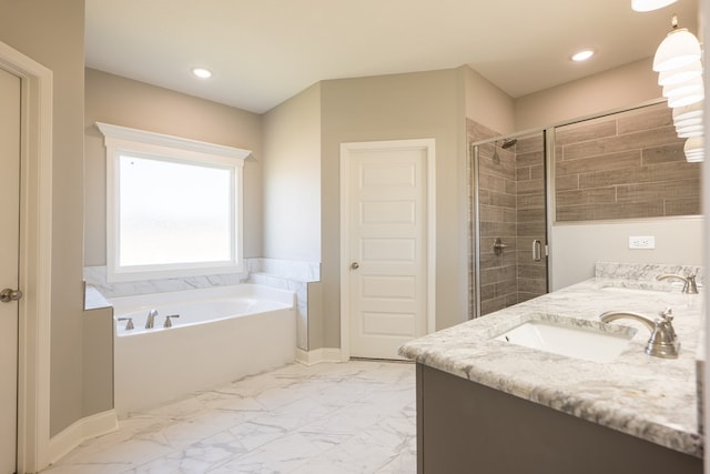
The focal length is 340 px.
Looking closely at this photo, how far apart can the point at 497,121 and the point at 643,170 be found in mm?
1281

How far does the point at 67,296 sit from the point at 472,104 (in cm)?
323

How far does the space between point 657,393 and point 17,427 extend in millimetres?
2513

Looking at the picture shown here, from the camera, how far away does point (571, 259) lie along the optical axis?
8.80 feet

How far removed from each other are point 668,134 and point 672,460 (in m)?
3.03

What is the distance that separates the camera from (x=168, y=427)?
206cm

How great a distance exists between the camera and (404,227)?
123 inches

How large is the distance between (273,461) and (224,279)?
7.82ft

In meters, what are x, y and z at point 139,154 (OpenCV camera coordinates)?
(-2.05, -0.78, 3.22)

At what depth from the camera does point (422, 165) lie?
310 cm

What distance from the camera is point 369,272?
3.19 m

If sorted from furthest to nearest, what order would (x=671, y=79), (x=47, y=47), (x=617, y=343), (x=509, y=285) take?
(x=509, y=285), (x=47, y=47), (x=671, y=79), (x=617, y=343)

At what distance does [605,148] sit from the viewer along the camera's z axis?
3012 mm

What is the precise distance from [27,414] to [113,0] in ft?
7.86

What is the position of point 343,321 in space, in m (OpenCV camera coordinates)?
(-0.11, 0.79, 3.18)

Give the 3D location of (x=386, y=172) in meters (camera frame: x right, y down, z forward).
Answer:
(0.29, -0.60, 3.15)

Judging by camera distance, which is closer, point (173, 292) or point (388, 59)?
point (388, 59)

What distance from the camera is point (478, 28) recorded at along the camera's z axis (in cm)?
245

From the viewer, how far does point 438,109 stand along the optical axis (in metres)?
3.01

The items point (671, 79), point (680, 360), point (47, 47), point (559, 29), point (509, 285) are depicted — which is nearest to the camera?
point (680, 360)

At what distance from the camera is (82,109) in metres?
1.92

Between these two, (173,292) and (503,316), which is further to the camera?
(173,292)

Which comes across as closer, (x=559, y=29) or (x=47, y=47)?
(x=47, y=47)
